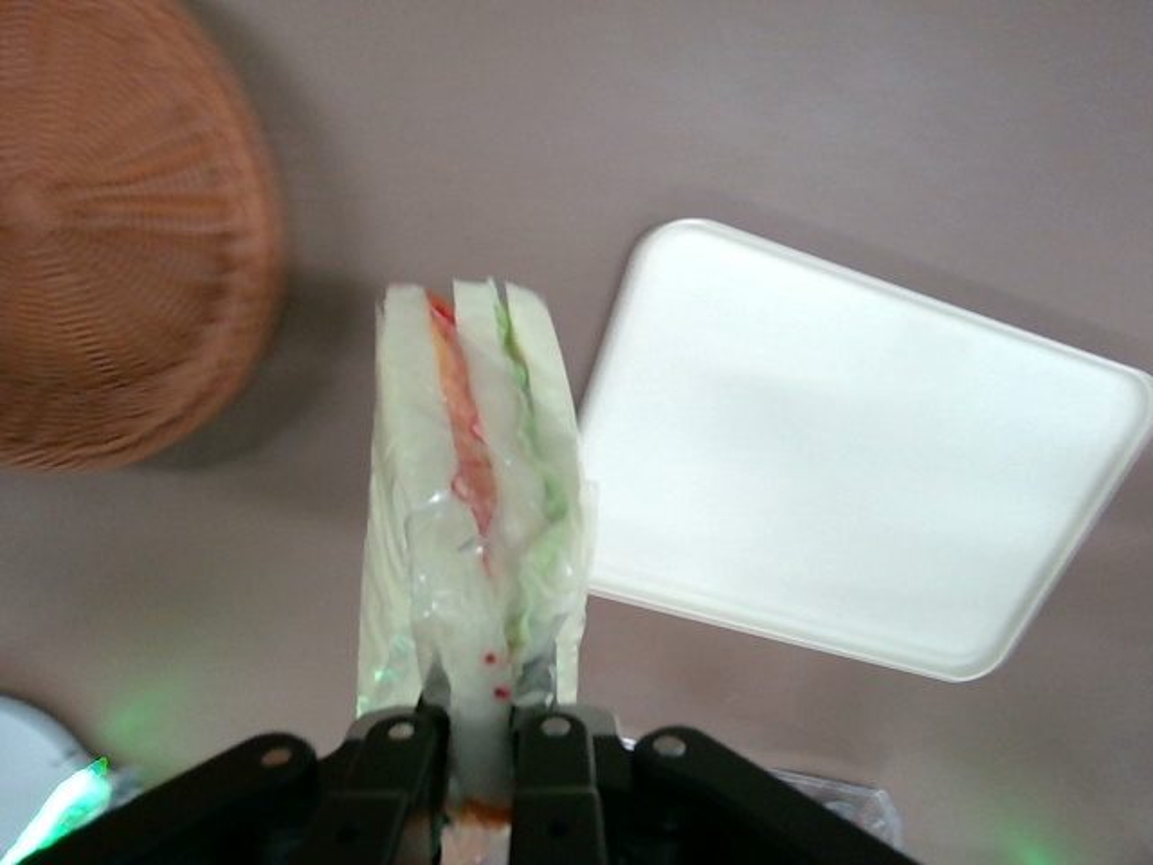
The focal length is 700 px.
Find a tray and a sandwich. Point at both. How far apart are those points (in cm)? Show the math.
Tray: pixel (847, 462), depth: about 49.0 cm
Sandwich: pixel (476, 487), depth: about 14.0 cm
Gap in the image plane: about 20.8 cm
Depth gap = 49.0 - 14.0 = 35.0 cm
Straight-line distance = sqrt(gap in the image plane^2 + depth gap^2) = sqrt(20.8^2 + 35.0^2) = 40.7 cm
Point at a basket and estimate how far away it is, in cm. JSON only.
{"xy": [118, 235], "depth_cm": 40.9}
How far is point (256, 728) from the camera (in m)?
0.559
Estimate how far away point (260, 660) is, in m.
0.536
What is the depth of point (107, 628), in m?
0.519
